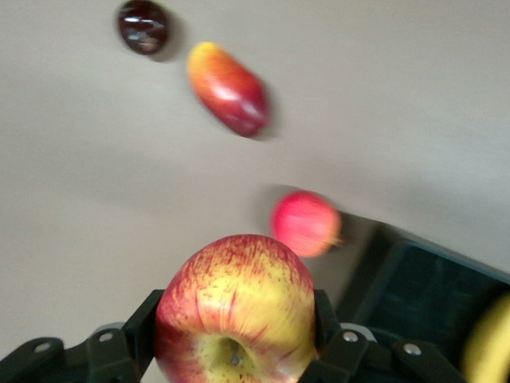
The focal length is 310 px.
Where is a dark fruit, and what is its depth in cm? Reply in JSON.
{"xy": [144, 26], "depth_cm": 34.5}
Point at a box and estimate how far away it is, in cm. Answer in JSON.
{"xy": [421, 294], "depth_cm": 41.4}
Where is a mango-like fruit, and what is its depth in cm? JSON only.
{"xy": [228, 88], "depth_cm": 33.8}
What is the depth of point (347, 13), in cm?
36.0
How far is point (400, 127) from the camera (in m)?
0.378
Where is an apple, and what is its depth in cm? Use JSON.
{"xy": [236, 307], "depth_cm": 11.9}
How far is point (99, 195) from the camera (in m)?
0.440
